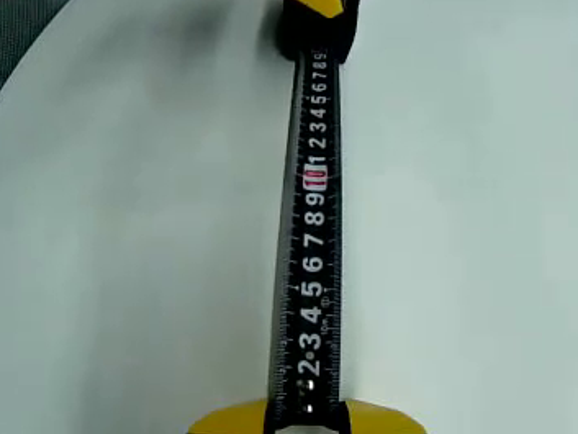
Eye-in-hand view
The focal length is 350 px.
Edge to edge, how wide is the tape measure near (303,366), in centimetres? 2 centimetres.
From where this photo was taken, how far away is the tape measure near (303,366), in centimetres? 11 centimetres.
